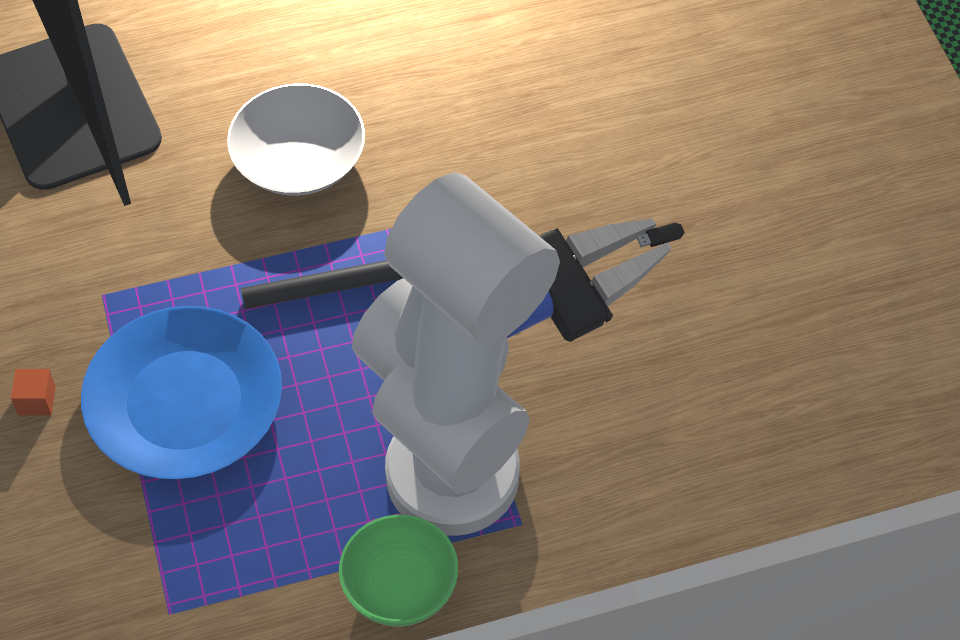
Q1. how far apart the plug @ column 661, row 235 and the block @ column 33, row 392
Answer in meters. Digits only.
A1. 0.70

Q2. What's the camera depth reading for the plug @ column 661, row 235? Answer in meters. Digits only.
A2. 2.09

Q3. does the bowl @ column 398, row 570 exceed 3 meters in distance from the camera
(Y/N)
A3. N

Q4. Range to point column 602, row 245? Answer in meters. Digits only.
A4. 2.06

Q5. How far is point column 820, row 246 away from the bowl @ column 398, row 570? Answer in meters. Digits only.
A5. 0.64

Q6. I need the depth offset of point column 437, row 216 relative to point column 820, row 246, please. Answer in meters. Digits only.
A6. -0.52

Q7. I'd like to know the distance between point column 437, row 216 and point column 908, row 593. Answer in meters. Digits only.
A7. 0.57

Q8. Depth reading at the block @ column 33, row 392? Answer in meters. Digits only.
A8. 2.11

